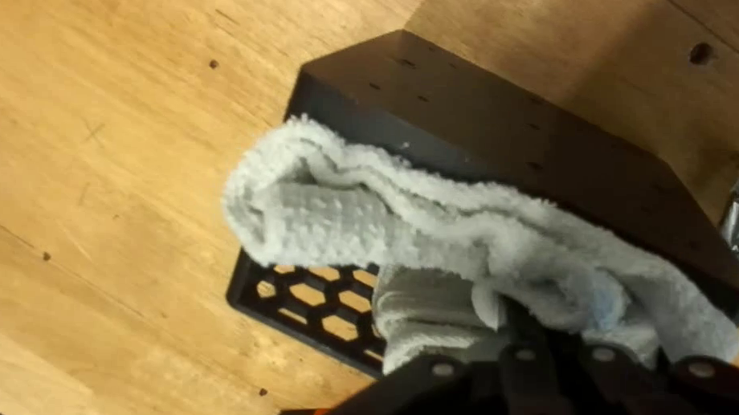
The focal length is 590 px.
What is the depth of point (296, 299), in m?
0.196
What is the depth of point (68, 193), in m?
0.336
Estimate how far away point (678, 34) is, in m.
0.250
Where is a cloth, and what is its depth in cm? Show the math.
Pixel: (329, 204)
Edges: (229, 177), (695, 286)
Apparent span = sqrt((695 - 229)^2 + (286 - 177)^2) = 479 px
Real span: about 11.8 cm
Distance = focal length * real span / apparent span = 590 * 11.8 / 479 = 14.5 cm
